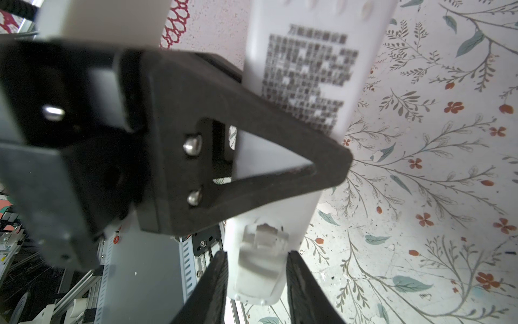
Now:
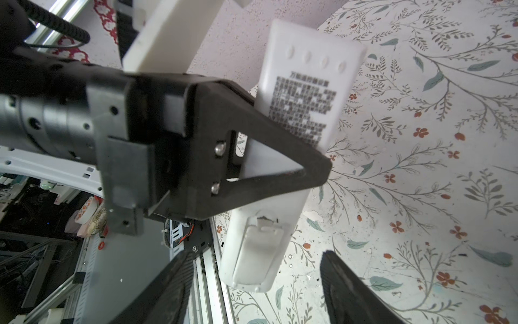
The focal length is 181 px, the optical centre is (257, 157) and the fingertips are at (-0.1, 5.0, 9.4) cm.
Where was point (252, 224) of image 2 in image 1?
[251, 233]
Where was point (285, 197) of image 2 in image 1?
[290, 201]
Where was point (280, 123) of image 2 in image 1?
[279, 104]
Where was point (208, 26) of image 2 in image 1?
out of view
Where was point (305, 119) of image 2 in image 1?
[314, 95]
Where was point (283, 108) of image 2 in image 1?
[281, 82]
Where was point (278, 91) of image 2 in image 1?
[273, 57]
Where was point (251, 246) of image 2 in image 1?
[251, 258]
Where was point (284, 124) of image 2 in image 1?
[284, 105]
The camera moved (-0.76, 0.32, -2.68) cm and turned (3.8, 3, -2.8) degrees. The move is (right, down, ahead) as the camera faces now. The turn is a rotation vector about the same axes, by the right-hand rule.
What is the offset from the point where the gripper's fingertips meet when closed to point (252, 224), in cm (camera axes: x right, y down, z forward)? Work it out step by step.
Same point in image 1: (251, 233)
Lens distortion: small
Corrected for the turn = (251, 233) rotated by (-3.8, -3, 2.8) degrees = (237, 247)
Disparity in y = 247 - 224 = 23 px
Pixels from centre = 247 - 157 = 90 px
Depth = (focal length · move down - pixels from centre · move ahead) / disparity = (181 · 0.32 - 90 · (-2.68)) / 23 = (57.92 - (-241.2)) / 23 = 299.12 / 23 = 13.0 cm
Right of the camera ≈ -0.3 cm
Down from the camera ≈ 4.5 cm
Offset = (right, down, depth) - fingertips = (-0.3, 4.5, 13.0) - (-0.1, 5.0, 9.4) = (-0.2, -0.5, 3.6) cm
If I closed now, would that point be between the fingertips? no
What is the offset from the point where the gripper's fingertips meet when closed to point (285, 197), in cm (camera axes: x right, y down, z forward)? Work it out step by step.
Same point in image 1: (290, 201)
Lens distortion: small
Corrected for the turn = (290, 201) rotated by (-3.8, -3, 2.8) degrees = (278, 215)
Disparity in y = 215 - 197 = 18 px
Pixels from centre = 215 - 157 = 58 px
Depth = (focal length · move down - pixels from centre · move ahead) / disparity = (181 · 0.32 - 58 · (-2.68)) / 18 = (57.92 - (-155.44)) / 18 = 213.36 / 18 = 11.9 cm
Right of the camera = (x - centre x) · depth / focal length = (285 - 257) · 11.9 / 181 = 1.8 cm
Down from the camera = (y - centre y) · depth / focal length = (197 - 157) · 11.9 / 181 = 2.6 cm
Offset = (right, down, depth) - fingertips = (1.8, 2.6, 11.9) - (-0.1, 5.0, 9.4) = (1.9, -2.4, 2.5) cm
If I closed now, would that point be between the fingertips? no
